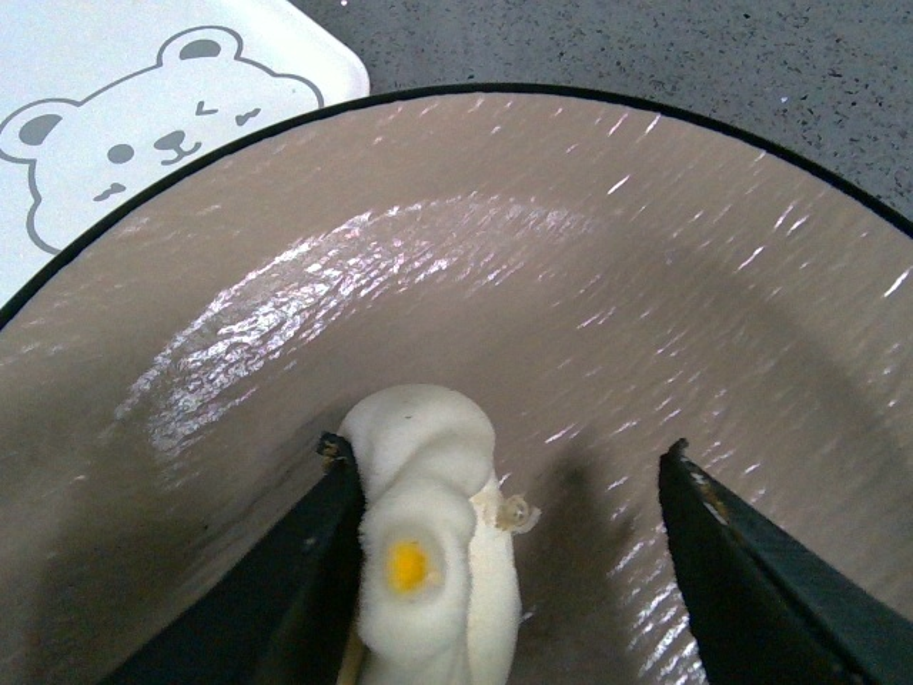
[INFO] the plate at (x=616, y=270) left or right of hand: Right.
[INFO] TCP to the plate at (x=616, y=270) along tool axis: 2 inches.
[INFO] Up or down in image to aim the jaws at the plate at (x=616, y=270): Up.
